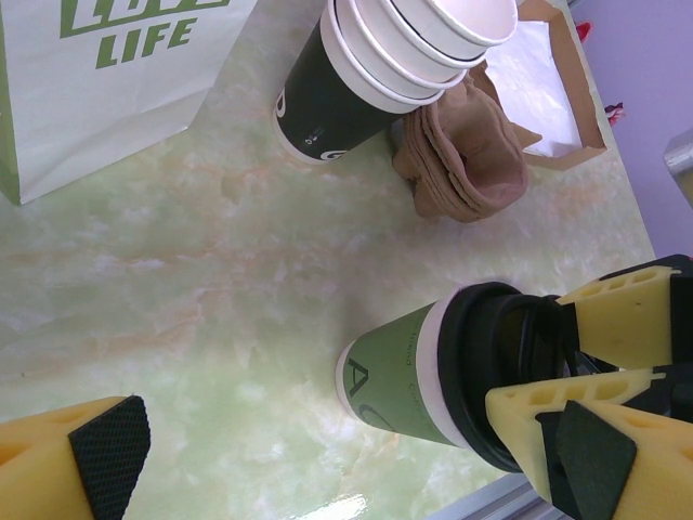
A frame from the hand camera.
<question>Compared with the bag at pixel column 104, row 78, which side is the cup at pixel column 460, row 27 on in the image, left or right?</question>
<answer>Right.</answer>
<question>Would 3 inches of travel straight ahead put the fingertips further forward than the cup at pixel column 460, row 27?</question>
<answer>No.</answer>
<question>Does moving the gripper forward 3 inches result in the fingertips stopping short of the bag at pixel column 104, row 78?</question>
<answer>Yes.</answer>
